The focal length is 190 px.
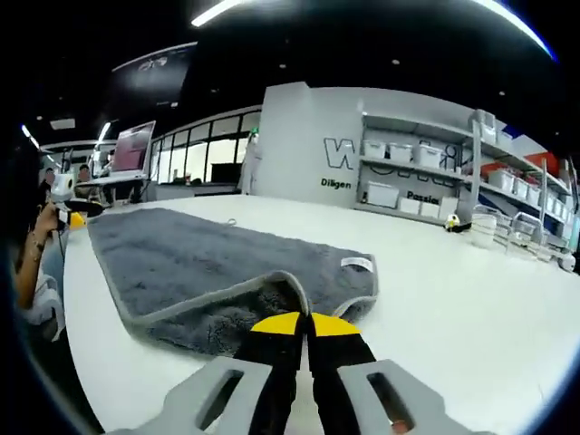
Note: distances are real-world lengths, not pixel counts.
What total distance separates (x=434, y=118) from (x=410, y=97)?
475 millimetres

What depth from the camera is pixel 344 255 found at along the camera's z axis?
1.041ft

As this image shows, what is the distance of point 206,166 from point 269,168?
2.381m

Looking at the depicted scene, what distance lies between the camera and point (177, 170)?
8.922ft

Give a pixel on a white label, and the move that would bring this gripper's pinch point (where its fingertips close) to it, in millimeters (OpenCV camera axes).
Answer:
[357,261], offset (73, -3, 150)

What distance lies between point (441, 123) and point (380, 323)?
3109 millimetres

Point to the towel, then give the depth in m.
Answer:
(199, 258), 0.243 m

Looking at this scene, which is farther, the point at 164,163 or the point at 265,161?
the point at 164,163

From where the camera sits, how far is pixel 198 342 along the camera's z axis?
10.5cm

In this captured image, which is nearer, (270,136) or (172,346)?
(172,346)

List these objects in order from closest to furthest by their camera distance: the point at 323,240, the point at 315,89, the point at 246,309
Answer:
1. the point at 246,309
2. the point at 323,240
3. the point at 315,89

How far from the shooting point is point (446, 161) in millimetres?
2056

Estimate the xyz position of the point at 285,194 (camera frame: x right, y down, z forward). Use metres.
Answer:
(-0.268, -0.518, 3.062)

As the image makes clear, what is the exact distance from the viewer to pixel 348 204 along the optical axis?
274.4 centimetres

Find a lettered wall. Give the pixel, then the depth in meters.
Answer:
(349, 154), 2.609 meters

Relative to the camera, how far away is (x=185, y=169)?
4.597 meters

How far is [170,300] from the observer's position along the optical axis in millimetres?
142

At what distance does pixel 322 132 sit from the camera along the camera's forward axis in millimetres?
2687

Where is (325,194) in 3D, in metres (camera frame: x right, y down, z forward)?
(0.365, -0.484, 2.855)

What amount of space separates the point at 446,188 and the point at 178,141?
6.658 m
